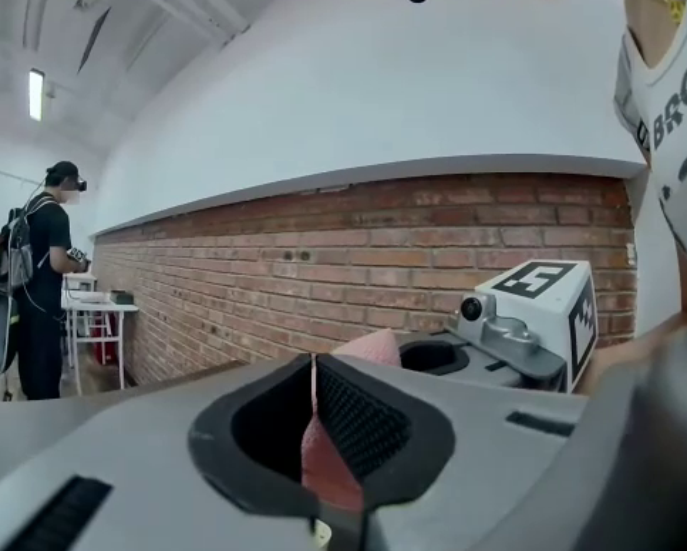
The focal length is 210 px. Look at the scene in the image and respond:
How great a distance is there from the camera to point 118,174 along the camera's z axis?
1.558 metres

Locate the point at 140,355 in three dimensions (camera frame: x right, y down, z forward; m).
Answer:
(-1.577, 0.700, 1.228)

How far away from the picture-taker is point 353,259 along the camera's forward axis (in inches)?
26.43

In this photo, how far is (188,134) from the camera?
2.953 feet

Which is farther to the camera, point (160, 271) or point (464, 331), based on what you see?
point (160, 271)

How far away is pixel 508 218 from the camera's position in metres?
0.519

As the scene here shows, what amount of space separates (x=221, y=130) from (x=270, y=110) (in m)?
0.320

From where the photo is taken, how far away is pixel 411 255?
0.611m

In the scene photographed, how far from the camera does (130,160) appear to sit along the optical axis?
4.606 feet

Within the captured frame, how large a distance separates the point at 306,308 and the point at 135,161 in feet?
7.394

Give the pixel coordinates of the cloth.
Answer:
(319,456)

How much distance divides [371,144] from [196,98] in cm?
138.1

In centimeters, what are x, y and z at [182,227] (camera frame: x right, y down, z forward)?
(-95.1, -27.3, 103.6)

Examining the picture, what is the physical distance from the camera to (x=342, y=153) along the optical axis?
0.545 m

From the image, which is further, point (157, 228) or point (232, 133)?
point (157, 228)

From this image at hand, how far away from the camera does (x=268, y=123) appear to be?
65.7 cm

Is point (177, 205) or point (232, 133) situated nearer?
point (232, 133)

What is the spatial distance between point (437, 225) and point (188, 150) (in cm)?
127.3
